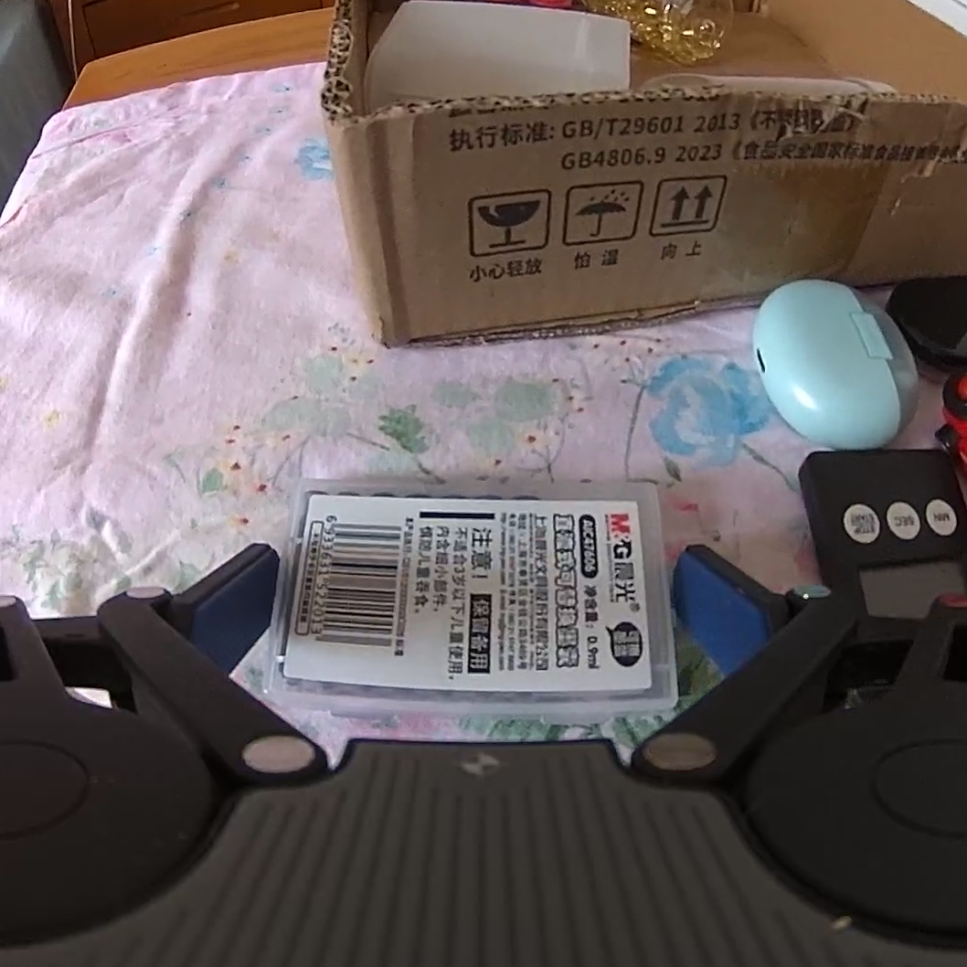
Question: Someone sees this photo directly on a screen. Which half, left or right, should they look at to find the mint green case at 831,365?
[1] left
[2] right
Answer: [2] right

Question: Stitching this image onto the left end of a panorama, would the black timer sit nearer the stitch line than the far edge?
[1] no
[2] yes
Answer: [2] yes

